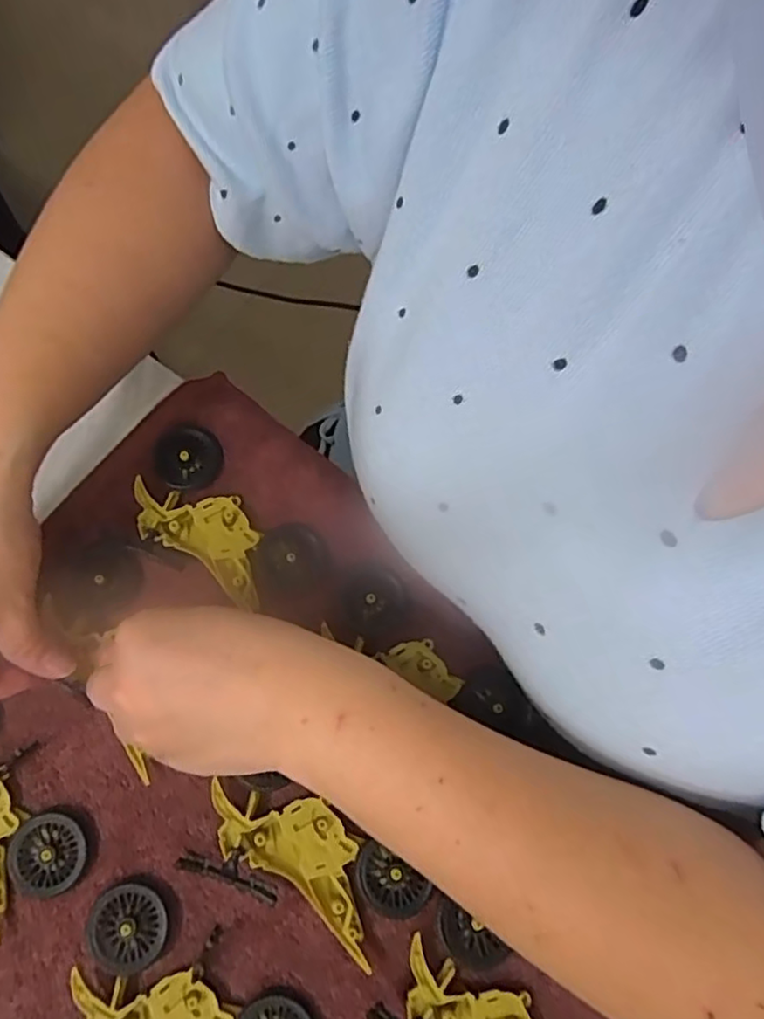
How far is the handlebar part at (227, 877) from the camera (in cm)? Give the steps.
Endpoints: (177, 859), (277, 897)
Real span ~ 5.0 cm
Apparent span = sqrt((277 - 177)**2 + (897 - 859)**2) = 107 px
Focal length ~ 640 px
Depth = focal length * real span / apparent span = 640 * 5.0 / 107 = 29.9 cm
